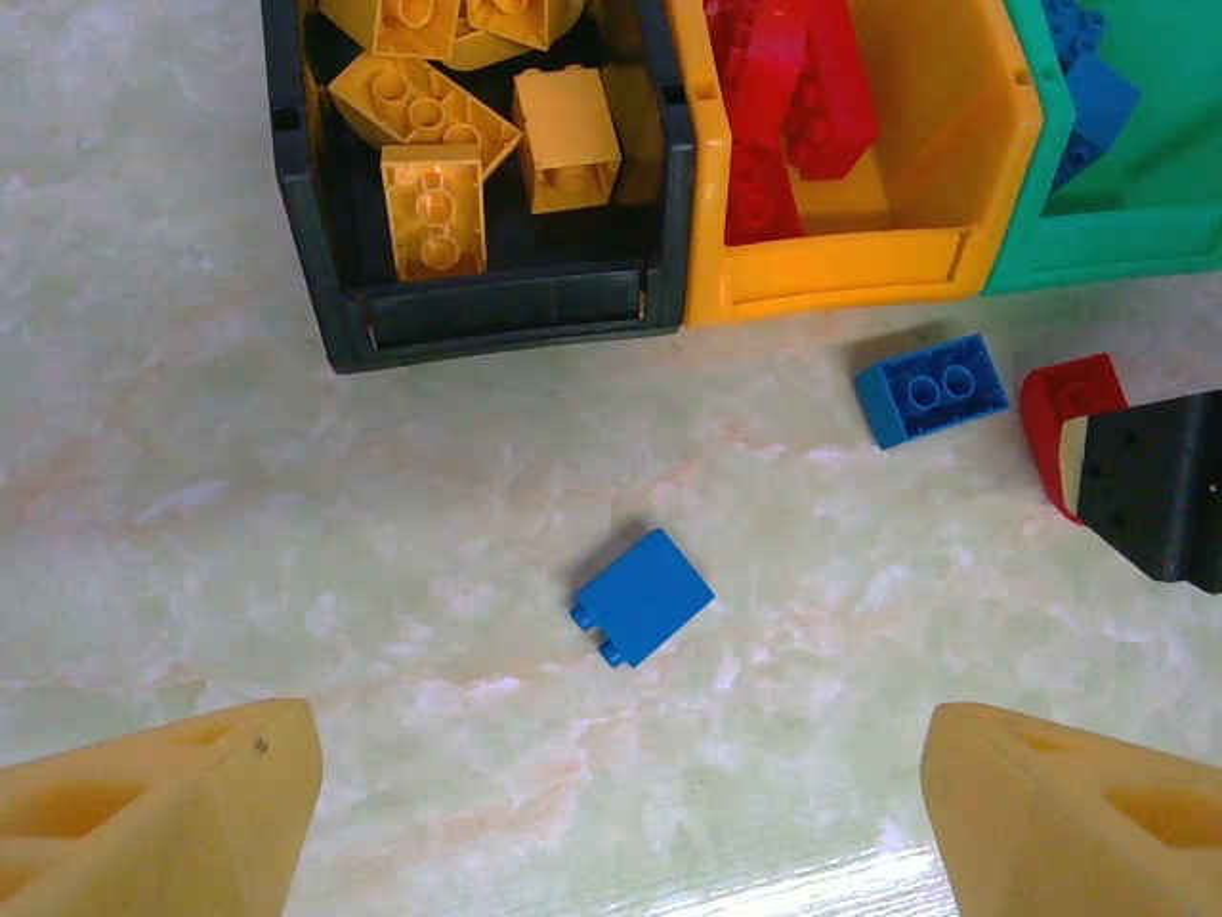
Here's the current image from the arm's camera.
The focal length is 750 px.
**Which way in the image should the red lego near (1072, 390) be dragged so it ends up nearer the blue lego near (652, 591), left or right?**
left

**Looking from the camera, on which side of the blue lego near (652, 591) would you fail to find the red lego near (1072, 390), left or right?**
left

